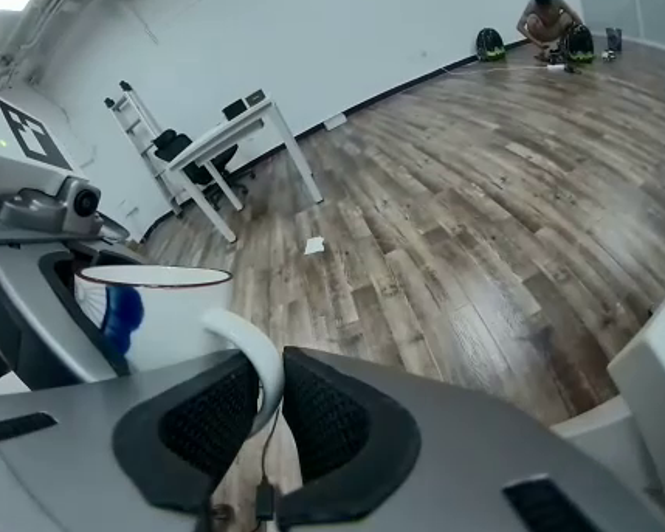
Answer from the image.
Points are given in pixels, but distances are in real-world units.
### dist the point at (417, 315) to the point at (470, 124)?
distance from the point at (417, 315) to the point at (470, 124) is roughly 157.2 cm

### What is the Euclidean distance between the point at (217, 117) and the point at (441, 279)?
In the real scene, the point at (217, 117) and the point at (441, 279) are separated by 300.3 cm, point to point.

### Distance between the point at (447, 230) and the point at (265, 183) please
The distance from the point at (447, 230) to the point at (265, 183) is 186.5 cm.

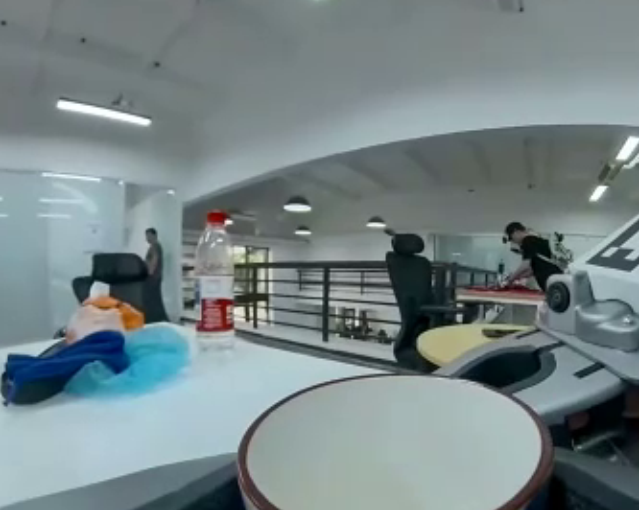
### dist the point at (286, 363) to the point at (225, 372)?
distance from the point at (286, 363) to the point at (225, 372) is roughly 9.0 cm

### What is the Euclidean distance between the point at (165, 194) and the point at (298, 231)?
In the real scene, the point at (165, 194) and the point at (298, 231) are separated by 244.9 cm, point to point.

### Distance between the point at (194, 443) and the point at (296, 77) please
The distance from the point at (194, 443) to the point at (296, 77) is 415.2 cm.

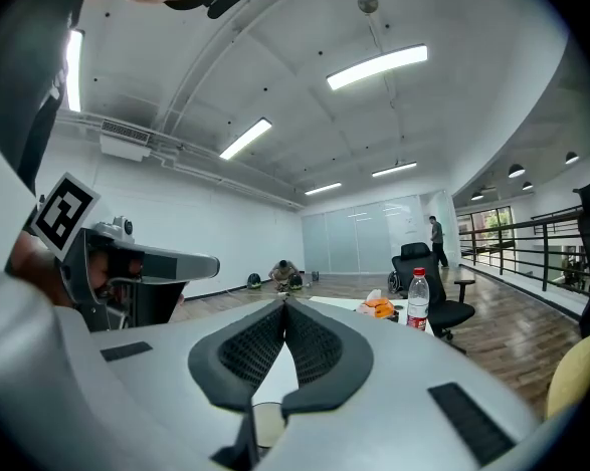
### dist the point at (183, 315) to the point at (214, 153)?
distance from the point at (183, 315) to the point at (214, 153) is roughly 314.4 cm

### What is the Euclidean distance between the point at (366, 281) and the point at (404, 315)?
In the real scene, the point at (366, 281) and the point at (404, 315) are separated by 389.2 cm, point to point.

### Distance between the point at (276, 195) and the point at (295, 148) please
The distance from the point at (276, 195) to the point at (295, 148) is 173.4 cm.

